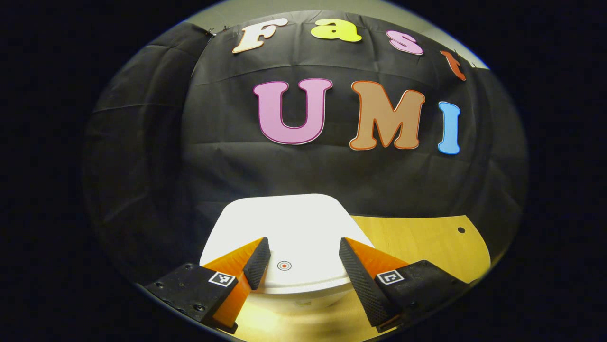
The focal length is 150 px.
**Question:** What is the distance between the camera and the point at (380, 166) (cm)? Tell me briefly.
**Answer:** About 57 centimetres.

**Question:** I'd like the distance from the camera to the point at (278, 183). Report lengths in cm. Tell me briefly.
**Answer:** About 66 centimetres.

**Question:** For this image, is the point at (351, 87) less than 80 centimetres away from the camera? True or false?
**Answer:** True.

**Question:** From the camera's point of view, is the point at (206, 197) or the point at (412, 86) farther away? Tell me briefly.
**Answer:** The more distant is the point at (206, 197).

